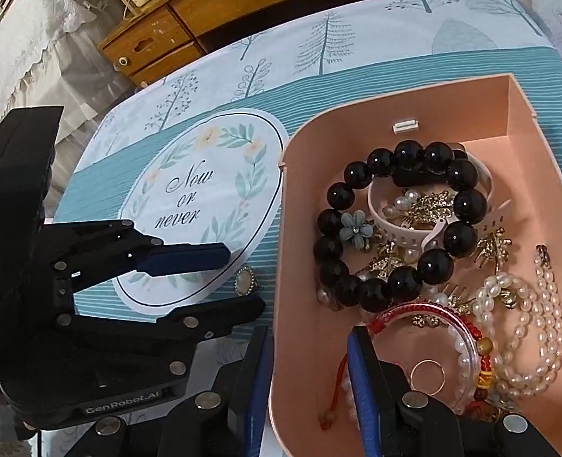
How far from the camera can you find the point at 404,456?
5.8cm

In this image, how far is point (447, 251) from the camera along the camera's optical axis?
125 mm

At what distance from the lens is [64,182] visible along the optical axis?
149.5 centimetres

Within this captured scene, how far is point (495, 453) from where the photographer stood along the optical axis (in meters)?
0.05

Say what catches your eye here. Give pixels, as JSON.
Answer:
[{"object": "red cord bracelet", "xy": [431, 318]}]

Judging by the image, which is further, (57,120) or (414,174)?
(414,174)

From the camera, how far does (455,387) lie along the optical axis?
121 millimetres

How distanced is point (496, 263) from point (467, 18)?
10.44 inches

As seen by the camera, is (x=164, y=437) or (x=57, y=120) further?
(x=57, y=120)

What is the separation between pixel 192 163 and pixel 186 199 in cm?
4.2

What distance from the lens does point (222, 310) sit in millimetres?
166

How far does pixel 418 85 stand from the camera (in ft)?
0.74

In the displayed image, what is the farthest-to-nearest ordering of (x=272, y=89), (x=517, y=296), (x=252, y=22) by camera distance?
(x=252, y=22)
(x=272, y=89)
(x=517, y=296)

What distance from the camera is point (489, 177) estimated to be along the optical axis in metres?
0.14

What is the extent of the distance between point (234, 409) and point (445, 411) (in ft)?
0.17

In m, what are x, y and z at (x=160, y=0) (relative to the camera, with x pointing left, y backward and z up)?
(0.368, -0.773, 0.677)

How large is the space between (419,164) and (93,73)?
131.0 centimetres

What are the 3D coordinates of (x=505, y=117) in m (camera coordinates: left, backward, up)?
(-0.129, -0.156, 0.068)
